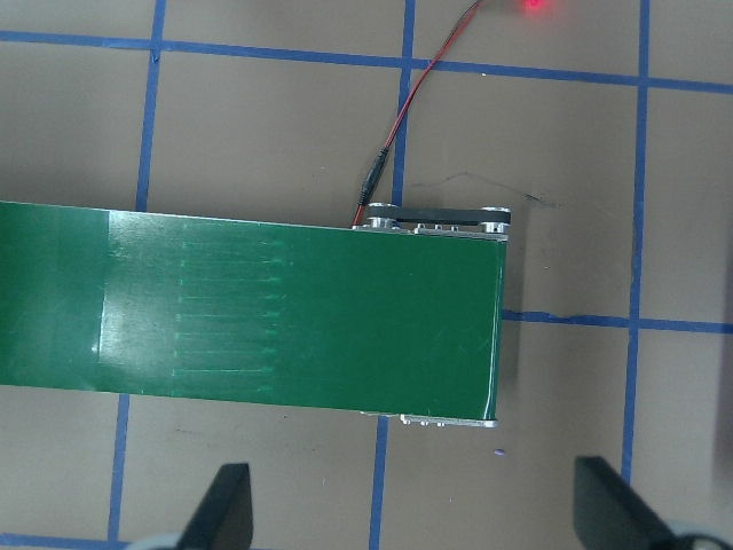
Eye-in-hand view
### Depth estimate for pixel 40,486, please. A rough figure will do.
49 centimeters

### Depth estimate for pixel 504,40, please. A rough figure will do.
52 centimeters

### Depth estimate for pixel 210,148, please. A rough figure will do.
51 centimeters

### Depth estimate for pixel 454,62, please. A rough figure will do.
52 centimeters

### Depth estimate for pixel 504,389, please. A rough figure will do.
51 centimeters

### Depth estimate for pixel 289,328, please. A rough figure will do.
44 centimeters

